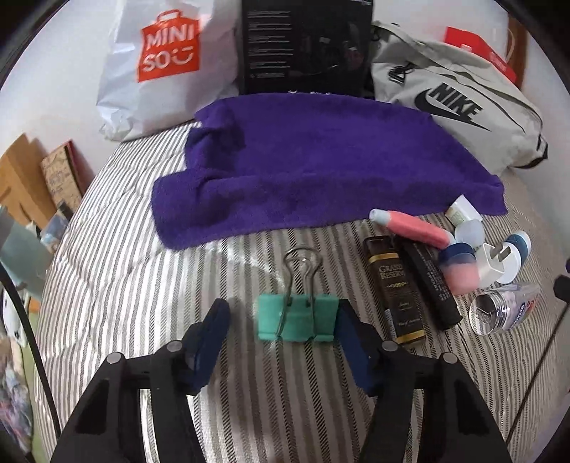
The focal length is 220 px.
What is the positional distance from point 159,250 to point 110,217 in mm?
90

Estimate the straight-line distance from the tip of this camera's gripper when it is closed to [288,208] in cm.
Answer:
6.3

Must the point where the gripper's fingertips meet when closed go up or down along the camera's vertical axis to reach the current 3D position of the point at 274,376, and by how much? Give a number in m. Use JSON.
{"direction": "down", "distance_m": 0.034}

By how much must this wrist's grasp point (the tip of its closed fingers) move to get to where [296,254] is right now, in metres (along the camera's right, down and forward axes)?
(0.010, -0.030, 0.016)

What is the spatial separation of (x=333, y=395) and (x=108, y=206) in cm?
26.5

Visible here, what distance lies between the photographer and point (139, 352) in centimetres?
10.4

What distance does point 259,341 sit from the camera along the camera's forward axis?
0.373 ft

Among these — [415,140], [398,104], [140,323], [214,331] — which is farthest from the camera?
[398,104]

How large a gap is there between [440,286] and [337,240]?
0.083 m

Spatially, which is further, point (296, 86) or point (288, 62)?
point (296, 86)

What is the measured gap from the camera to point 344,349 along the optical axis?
0.093 m

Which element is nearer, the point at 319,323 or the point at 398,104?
the point at 319,323

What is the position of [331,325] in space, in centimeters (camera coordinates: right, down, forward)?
(2.7, 4.1, 10.9)

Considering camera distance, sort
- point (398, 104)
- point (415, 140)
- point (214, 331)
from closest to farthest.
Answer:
point (214, 331) → point (415, 140) → point (398, 104)

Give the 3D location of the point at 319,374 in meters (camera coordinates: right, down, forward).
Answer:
(0.021, 0.068, 0.102)

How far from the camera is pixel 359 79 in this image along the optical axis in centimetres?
28.3

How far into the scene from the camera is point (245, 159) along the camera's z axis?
20.0 cm

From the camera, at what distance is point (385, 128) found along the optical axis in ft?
0.862

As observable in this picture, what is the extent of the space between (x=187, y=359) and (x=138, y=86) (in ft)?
1.071

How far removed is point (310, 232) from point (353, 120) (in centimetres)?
22.2

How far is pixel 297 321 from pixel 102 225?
0.205m

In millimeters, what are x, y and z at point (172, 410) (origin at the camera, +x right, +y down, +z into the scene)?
(-31, 47, 44)

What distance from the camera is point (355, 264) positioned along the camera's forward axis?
5.60 inches

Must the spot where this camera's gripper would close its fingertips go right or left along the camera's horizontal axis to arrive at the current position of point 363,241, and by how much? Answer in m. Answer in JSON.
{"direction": "right", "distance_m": 0.059}

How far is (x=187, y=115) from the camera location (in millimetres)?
260

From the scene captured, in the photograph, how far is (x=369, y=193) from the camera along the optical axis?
0.468 ft

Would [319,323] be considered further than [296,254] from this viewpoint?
No
